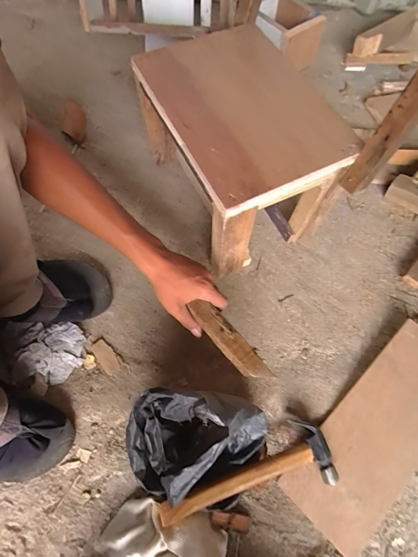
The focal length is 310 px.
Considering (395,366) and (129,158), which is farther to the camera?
(129,158)

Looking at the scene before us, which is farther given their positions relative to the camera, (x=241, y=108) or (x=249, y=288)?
(x=249, y=288)

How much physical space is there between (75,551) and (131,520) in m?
0.085

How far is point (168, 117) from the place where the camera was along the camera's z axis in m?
0.431

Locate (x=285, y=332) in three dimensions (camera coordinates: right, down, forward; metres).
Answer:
(0.133, 0.094, 0.533)

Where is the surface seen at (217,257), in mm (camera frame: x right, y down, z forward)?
(14, -34, 495)

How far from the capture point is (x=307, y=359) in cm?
51.9

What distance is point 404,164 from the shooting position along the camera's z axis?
0.664 m

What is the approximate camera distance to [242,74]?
1.579 feet

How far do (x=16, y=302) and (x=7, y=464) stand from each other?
0.749ft

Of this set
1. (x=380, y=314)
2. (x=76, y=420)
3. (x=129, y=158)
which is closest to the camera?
(x=76, y=420)

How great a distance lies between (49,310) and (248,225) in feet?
1.121

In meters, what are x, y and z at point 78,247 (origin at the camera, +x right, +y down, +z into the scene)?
(-0.250, -0.060, 0.587)

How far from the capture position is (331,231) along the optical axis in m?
0.615

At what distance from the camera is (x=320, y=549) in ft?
1.402

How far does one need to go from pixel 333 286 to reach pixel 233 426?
32.2 centimetres

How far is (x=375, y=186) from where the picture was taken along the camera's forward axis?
656 millimetres

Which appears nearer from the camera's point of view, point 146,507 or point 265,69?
point 146,507

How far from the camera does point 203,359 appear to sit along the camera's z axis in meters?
0.513

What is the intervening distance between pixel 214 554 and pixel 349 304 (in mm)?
427

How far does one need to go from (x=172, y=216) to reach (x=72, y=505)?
1.651 ft

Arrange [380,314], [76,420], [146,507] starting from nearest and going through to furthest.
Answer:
[146,507]
[76,420]
[380,314]

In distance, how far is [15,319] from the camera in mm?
486
